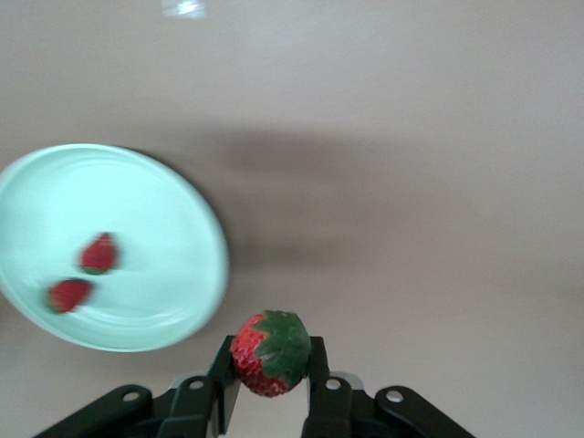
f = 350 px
the plate at (172, 237) depth (from camera): 0.318m.
spatial distance the plate at (172, 237) to pixel (245, 41): 0.175m.
pixel (245, 41) depth value: 0.266m.
depth of pixel (512, 423): 0.418m.
